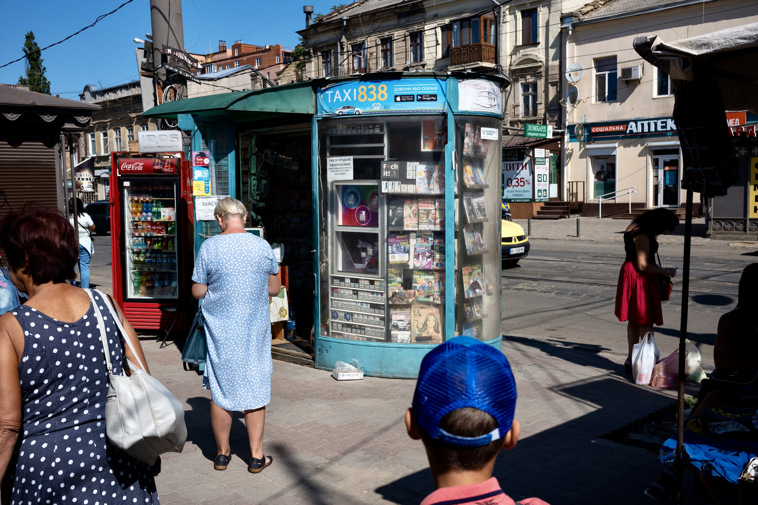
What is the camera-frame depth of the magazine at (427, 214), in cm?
629.3
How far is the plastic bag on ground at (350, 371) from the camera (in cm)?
634.0
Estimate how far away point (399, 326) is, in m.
6.38
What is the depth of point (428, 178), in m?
6.24
